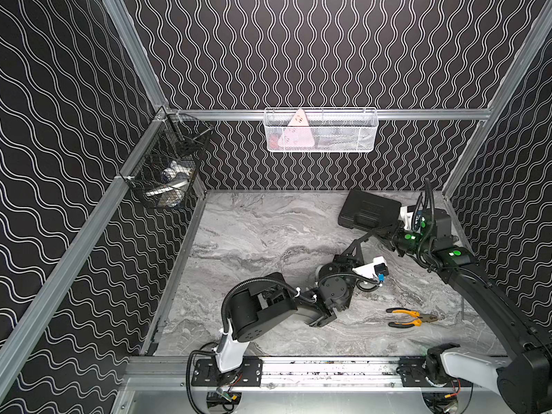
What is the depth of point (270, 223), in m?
1.119
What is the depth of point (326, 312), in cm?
66.9
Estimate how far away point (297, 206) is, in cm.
117.5
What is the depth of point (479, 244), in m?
1.037
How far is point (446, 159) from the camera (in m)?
1.124
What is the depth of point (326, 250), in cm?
103.1
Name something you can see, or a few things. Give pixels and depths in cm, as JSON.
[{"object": "white twin-bell alarm clock", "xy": [336, 290], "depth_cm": 63.5}, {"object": "black plastic tool case", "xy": [361, 210], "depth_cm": 109.0}, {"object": "yellow-handled pliers", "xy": [420, 317], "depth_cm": 86.0}]
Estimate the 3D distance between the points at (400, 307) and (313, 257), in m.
0.357
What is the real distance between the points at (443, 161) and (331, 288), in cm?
84.9
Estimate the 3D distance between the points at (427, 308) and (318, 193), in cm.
66.4
